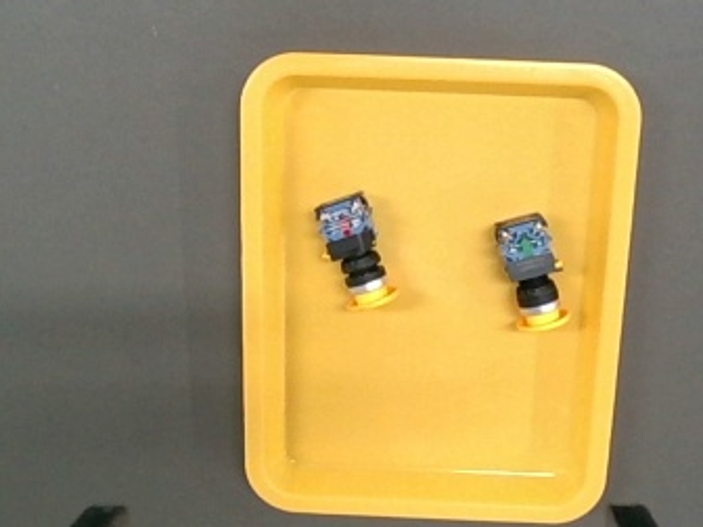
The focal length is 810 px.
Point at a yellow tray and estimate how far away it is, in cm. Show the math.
Location: (415, 408)
Edge pixels: (424, 515), (443, 59)
Size in pixels = sqrt((443 - 424)^2 + (515 - 59)^2) = 456 px
Actual size ≈ 33.0 cm
Depth = focal length * actual size / size in pixels = 810 * 33.0 / 456 = 58.6 cm
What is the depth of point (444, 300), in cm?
59.0
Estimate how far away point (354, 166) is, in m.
0.57
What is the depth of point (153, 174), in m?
0.58
